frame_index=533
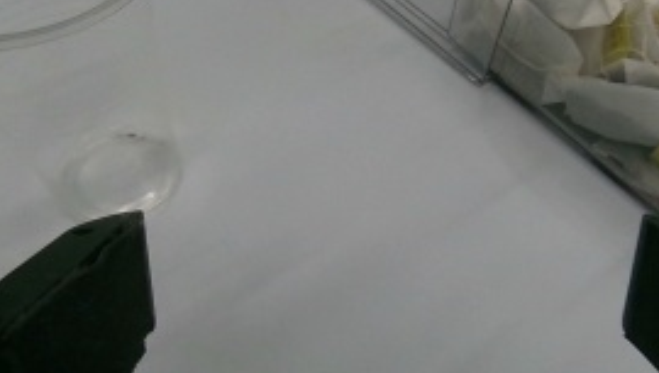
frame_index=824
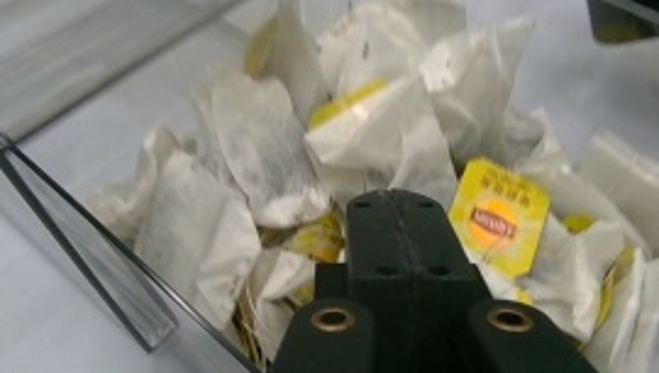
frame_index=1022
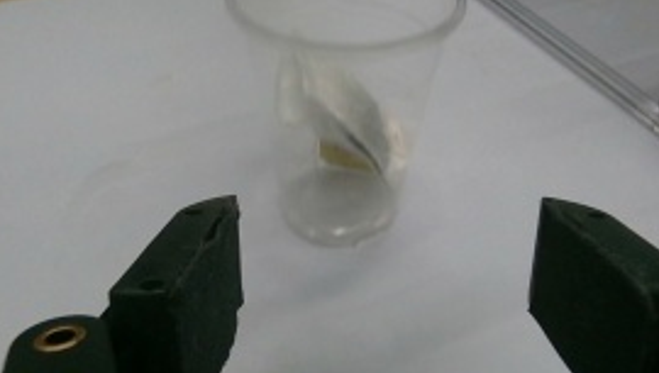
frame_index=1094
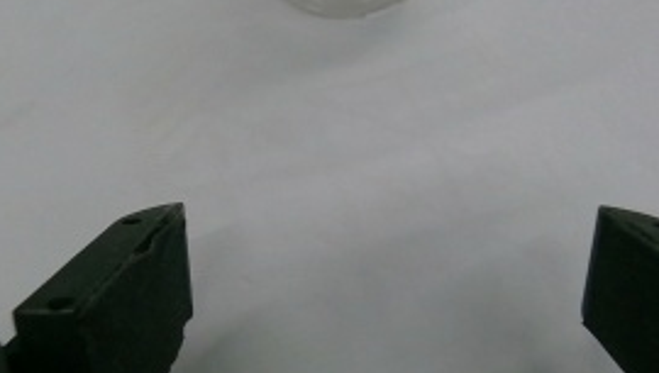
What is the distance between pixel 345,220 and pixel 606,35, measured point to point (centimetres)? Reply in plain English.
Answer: ~11.1 centimeters
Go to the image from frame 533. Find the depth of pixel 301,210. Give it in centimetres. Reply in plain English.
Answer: That's 21.7 centimeters.
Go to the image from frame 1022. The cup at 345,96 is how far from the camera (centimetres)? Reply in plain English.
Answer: 14.9 centimeters, roughly.
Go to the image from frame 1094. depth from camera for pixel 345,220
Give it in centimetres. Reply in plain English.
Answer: Estimated at 13.1 centimeters.
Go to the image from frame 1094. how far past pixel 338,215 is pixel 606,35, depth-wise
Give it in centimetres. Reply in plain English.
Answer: 3.9 centimeters.
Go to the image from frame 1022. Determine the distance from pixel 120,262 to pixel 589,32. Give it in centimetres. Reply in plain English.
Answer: It comes to 28.7 centimeters.
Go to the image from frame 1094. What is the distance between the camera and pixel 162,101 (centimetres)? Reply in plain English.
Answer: It's roughly 15.4 centimeters from the lens.
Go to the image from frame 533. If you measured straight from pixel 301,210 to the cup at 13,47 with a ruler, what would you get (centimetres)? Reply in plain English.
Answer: Best guess: 11.9 centimeters.
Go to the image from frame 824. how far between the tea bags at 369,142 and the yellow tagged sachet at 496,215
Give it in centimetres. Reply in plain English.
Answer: That's roughly 4.4 centimeters.
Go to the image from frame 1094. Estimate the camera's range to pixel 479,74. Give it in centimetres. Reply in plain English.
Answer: I'd say 16.1 centimeters.
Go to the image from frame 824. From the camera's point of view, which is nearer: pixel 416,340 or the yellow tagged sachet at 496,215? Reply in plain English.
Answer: Should be pixel 416,340.
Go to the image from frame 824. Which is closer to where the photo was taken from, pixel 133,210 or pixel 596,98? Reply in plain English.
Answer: Pretty sure it's pixel 133,210.
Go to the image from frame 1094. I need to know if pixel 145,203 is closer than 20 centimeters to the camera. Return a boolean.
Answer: True
